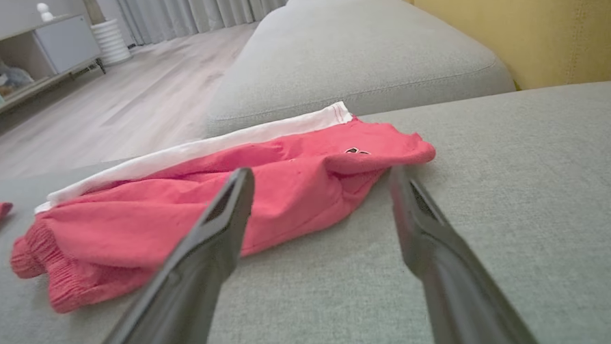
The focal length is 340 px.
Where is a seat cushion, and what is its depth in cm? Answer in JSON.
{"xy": [585, 178], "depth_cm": 23.1}
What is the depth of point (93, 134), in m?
1.596
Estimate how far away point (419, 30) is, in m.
0.711
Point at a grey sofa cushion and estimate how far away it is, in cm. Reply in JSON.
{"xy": [354, 48], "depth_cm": 65.9}
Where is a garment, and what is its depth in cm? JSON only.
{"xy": [114, 221], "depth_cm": 21.8}
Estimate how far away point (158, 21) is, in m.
3.510
